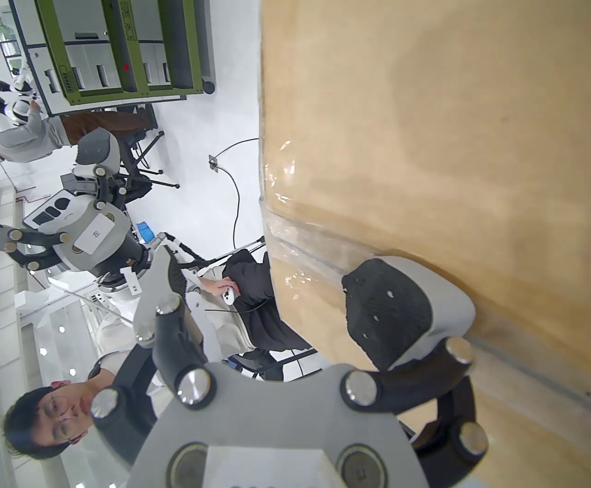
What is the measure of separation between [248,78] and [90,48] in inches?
35.83

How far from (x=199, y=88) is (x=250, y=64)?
1.236 ft

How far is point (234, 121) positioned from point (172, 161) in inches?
51.06

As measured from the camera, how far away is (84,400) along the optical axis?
0.59 metres

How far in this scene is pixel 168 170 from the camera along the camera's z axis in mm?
2556

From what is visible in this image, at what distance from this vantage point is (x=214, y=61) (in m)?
1.26

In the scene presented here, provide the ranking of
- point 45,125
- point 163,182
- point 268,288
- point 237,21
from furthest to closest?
point 163,182 → point 45,125 → point 237,21 → point 268,288

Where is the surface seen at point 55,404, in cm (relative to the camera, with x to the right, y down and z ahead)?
(-62.6, 45.6, 54.5)

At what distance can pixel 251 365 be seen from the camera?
1.01m

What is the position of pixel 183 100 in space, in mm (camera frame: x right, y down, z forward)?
(-801, -1093, 1712)

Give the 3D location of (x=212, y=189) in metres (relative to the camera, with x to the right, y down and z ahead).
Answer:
(-0.644, -0.428, 1.959)

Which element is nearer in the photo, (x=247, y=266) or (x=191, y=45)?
(x=247, y=266)

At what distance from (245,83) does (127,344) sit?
133.8 cm

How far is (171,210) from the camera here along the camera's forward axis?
297.3 centimetres

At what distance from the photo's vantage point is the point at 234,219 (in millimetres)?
1882

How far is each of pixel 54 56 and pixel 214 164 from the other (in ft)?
3.43

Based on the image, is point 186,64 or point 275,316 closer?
point 275,316

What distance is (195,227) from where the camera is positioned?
2.62 metres

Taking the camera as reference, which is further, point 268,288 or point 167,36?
point 167,36

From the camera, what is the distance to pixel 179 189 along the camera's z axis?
2491 mm

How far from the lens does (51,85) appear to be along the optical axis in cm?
111.3

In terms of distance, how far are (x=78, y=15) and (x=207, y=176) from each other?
3.940 ft

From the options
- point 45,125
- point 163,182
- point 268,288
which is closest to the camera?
point 268,288
